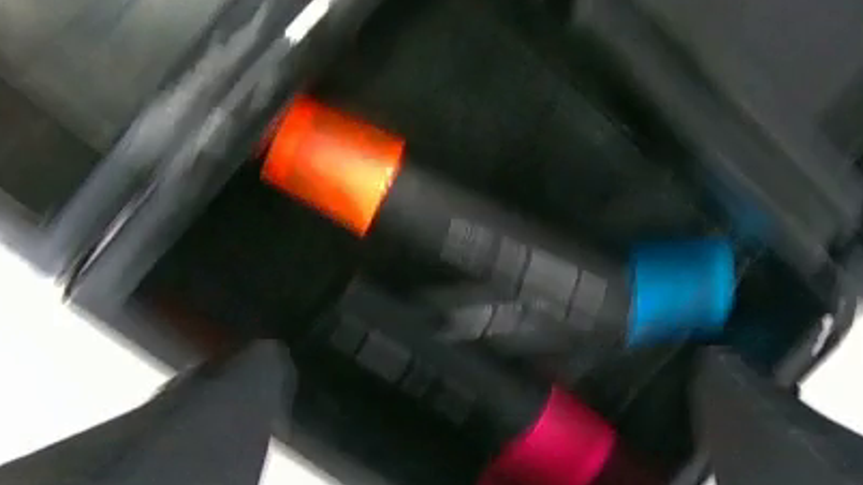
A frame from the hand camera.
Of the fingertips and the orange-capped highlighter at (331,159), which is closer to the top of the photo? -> The orange-capped highlighter at (331,159)
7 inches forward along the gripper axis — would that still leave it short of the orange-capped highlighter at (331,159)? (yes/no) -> No
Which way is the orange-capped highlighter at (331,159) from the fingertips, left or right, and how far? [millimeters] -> 44 millimeters to the left
